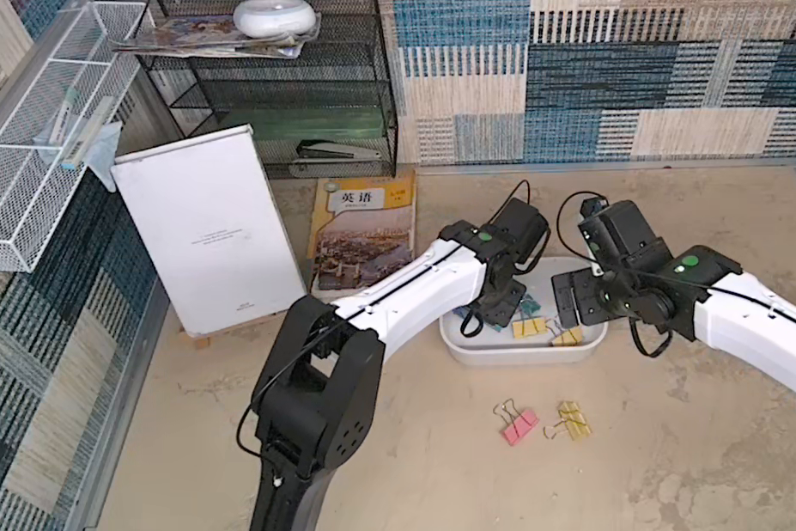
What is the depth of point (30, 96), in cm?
77.9
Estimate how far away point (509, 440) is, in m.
0.894
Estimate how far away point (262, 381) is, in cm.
56.5
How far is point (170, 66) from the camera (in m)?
1.082
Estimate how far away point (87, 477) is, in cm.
92.7
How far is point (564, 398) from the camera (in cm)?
93.3
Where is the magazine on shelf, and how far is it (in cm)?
(218, 36), 91.7 cm
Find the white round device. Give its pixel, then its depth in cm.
(276, 17), 87.7 cm
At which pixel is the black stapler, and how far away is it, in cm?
(313, 147), 112.4 cm
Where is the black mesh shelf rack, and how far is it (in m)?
(324, 112), 1.115 m
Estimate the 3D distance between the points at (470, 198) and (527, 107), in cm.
19.2
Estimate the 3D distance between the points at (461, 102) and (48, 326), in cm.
70.8
